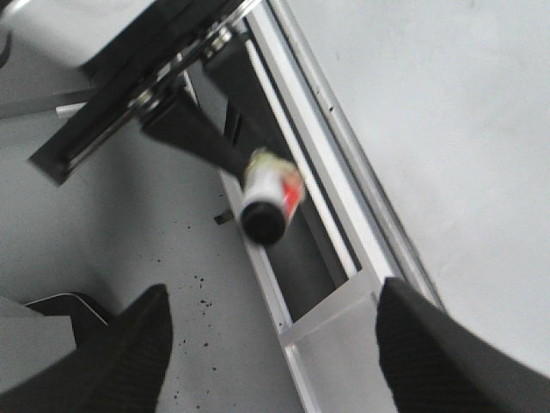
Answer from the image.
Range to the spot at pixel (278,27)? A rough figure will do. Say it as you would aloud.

four hundred two millimetres

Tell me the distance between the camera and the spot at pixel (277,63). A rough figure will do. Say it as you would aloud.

four hundred five millimetres

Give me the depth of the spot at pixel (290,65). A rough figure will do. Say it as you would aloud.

three hundred ninety-seven millimetres

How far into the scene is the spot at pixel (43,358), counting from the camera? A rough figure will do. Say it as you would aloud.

six hundred sixty millimetres

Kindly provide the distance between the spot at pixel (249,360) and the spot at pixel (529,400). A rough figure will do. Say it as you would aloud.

one thousand twenty-four millimetres

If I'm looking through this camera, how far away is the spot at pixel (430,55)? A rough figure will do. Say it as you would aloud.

two hundred twenty-four millimetres

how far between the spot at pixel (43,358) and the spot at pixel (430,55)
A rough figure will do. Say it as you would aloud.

seven hundred three millimetres

